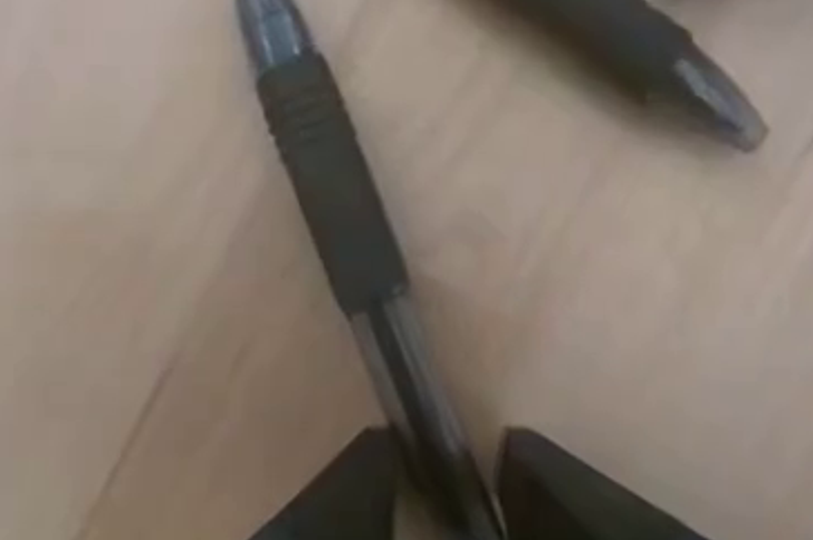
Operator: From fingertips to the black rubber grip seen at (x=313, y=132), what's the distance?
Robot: 53 mm
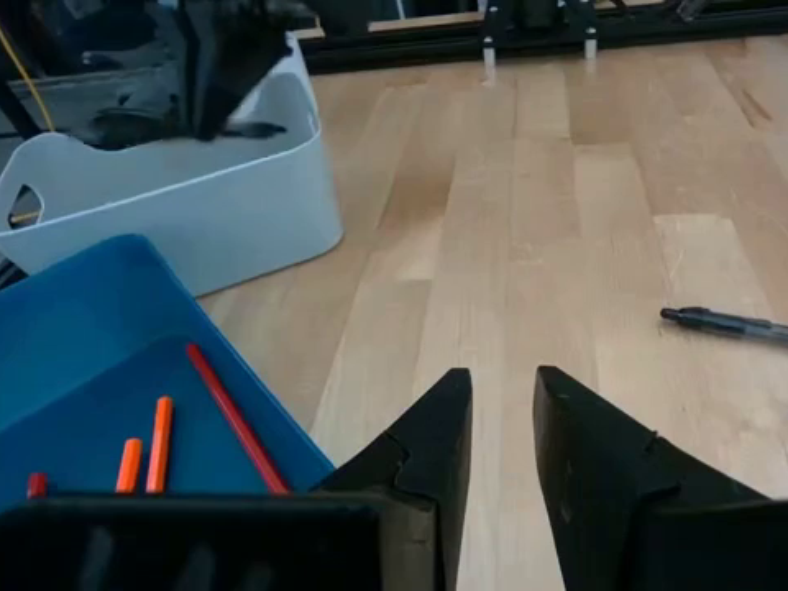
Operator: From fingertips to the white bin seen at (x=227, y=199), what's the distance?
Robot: 254 mm
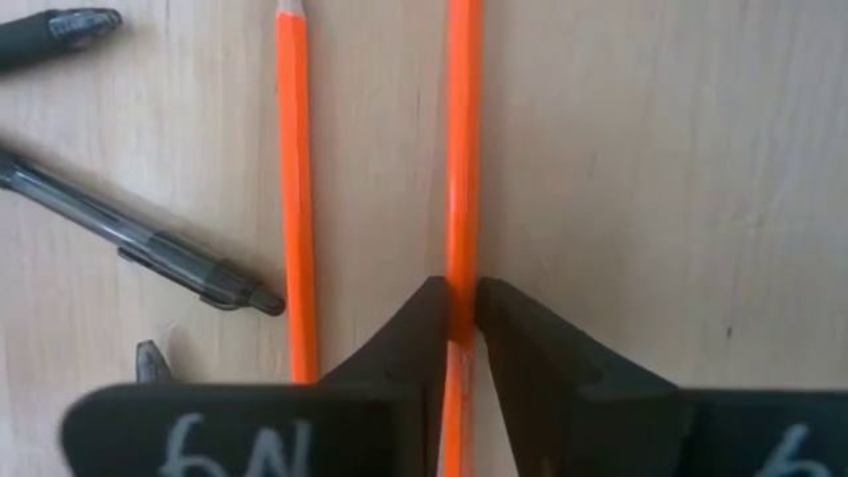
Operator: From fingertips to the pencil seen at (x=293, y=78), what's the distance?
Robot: 66 mm
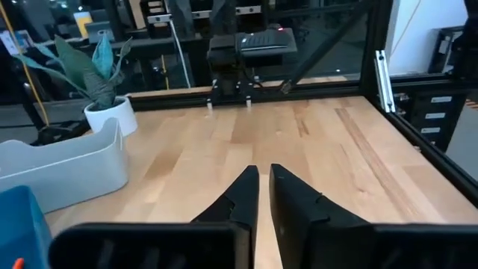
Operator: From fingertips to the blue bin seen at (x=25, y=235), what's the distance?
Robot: 395 mm
